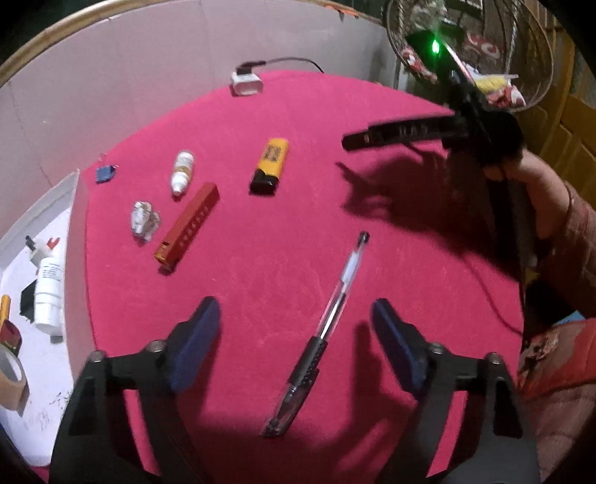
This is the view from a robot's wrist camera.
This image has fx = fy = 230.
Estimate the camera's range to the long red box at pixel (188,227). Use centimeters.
~15.5cm
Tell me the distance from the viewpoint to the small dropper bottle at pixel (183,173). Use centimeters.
~19.0cm
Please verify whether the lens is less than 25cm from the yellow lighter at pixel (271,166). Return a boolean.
true
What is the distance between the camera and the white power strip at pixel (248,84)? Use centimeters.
~34.9cm
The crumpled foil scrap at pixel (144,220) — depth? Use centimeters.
~15.8cm
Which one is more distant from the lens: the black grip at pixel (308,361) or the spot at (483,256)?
the spot at (483,256)
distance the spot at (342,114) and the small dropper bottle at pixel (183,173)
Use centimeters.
~24.2cm
